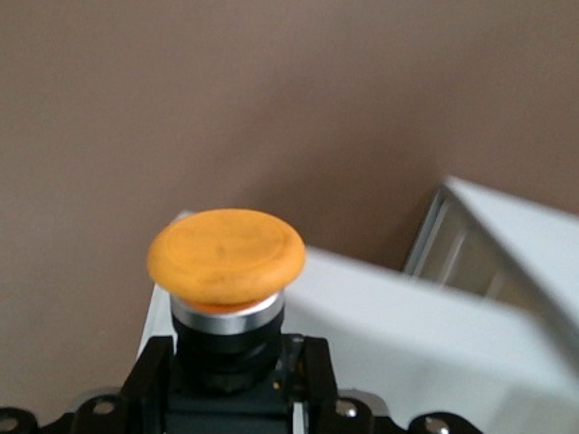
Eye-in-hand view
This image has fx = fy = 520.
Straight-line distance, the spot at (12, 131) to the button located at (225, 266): 40.2 centimetres.
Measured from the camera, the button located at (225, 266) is 12.6 centimetres away.
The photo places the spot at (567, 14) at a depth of 39.6 centimetres.
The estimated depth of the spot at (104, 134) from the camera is 44.3 centimetres.
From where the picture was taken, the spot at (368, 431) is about 11.3 centimetres away.
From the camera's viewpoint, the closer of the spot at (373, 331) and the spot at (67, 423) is the spot at (67, 423).
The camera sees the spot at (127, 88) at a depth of 42.8 centimetres.
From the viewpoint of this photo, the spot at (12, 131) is 44.4 centimetres away.
